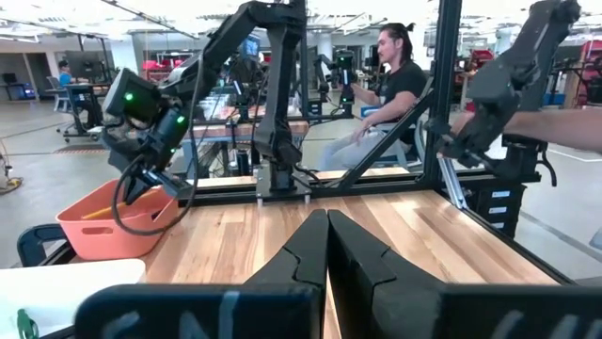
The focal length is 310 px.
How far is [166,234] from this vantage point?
22.62 inches

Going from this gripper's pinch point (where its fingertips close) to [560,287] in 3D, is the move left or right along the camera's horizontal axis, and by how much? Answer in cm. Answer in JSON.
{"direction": "right", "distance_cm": 2.0}

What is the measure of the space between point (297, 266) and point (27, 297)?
1.456 ft

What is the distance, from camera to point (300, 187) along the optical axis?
71.1cm

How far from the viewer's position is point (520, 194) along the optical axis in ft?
2.471

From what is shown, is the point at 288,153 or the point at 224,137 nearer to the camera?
the point at 288,153

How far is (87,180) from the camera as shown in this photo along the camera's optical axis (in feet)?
10.515

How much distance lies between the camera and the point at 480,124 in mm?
517

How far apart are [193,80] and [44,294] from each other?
0.350 meters

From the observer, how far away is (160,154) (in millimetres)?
506

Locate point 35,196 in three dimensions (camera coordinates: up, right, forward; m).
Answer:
(-0.228, -2.512, 2.826)

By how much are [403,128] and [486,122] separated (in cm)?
19.7

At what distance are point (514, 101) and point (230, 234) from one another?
53.0 cm

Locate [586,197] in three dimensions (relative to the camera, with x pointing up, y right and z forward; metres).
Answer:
(-0.219, 2.456, 2.611)

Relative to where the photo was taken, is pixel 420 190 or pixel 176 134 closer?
pixel 176 134

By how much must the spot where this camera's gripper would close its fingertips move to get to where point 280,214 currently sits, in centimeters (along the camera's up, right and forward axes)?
(-7.0, -5.7, 53.3)

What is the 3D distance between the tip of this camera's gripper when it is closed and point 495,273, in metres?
0.445

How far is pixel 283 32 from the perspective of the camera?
0.573 metres

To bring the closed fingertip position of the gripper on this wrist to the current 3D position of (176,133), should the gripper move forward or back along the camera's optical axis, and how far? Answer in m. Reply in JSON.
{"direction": "forward", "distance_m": 0.397}

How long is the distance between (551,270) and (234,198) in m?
0.586

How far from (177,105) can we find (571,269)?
2.250 metres

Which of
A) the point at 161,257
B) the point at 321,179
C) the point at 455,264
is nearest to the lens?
the point at 455,264

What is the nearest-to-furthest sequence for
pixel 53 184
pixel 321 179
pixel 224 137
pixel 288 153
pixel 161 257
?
pixel 161 257, pixel 288 153, pixel 321 179, pixel 224 137, pixel 53 184

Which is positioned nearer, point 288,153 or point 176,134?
point 176,134

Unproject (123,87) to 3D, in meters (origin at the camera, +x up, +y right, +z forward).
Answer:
(0.130, -0.274, 0.462)

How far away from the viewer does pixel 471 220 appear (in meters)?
0.590

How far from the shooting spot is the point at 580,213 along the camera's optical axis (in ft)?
7.708
